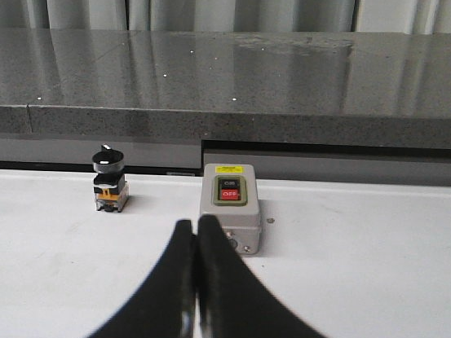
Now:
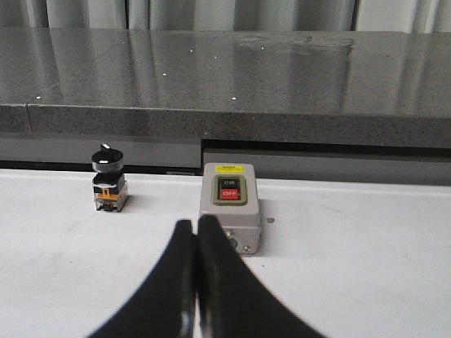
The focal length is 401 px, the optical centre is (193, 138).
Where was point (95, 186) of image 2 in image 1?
[95, 187]
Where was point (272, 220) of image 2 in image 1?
[272, 220]
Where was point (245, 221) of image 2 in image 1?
[245, 222]
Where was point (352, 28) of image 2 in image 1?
[352, 29]
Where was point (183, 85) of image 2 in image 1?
[183, 86]
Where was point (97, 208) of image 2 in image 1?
[98, 209]
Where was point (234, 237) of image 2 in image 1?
[234, 237]
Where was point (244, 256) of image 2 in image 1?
[244, 257]
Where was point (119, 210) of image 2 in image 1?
[120, 210]
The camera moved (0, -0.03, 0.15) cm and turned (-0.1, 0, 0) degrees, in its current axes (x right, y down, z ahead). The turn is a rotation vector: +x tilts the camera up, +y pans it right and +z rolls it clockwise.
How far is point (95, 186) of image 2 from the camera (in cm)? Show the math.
Match in image 1: (95, 187)
Lens distortion: small
Without the rotation = (95, 187) rotated by (0.1, 0, 0) degrees = (95, 186)
Shift in x = 95 - 95 = 0 px, too small to triangulate
Depth by eye: about 44.5 cm
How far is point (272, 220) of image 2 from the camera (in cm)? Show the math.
Match in image 1: (272, 220)
Lens distortion: small
Without the rotation = (272, 220) rotated by (0.1, 0, 0) degrees = (272, 219)
Shift in y = 219 - 220 = -1 px, too small to triangulate
Depth by eye: about 44.4 cm
